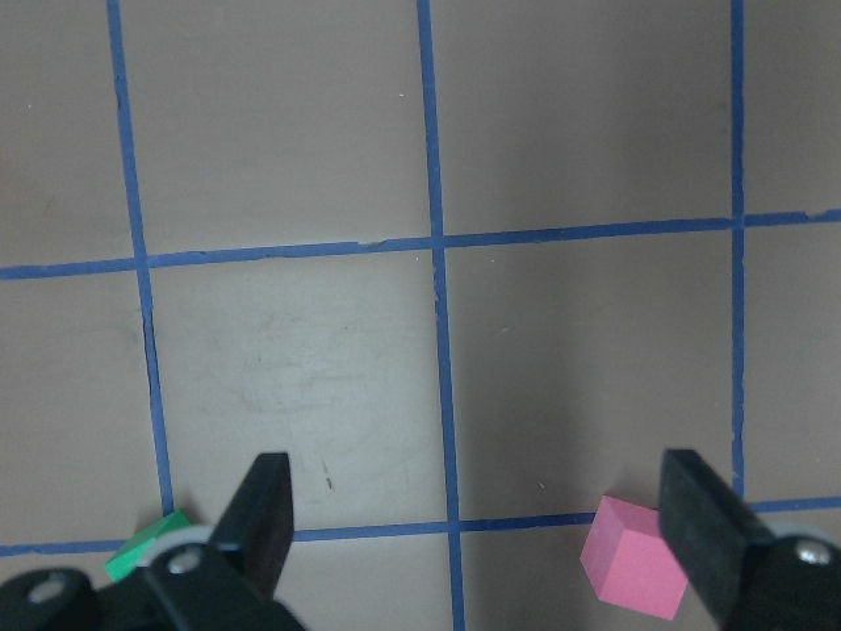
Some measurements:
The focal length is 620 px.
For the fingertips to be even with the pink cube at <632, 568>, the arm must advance 26.1 centimeters.
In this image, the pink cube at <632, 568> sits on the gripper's right.
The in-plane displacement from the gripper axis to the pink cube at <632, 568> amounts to 13.2 centimeters right and 20.7 centimeters down.
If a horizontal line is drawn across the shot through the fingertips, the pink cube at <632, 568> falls below it.
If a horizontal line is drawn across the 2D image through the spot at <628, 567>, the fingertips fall above it.
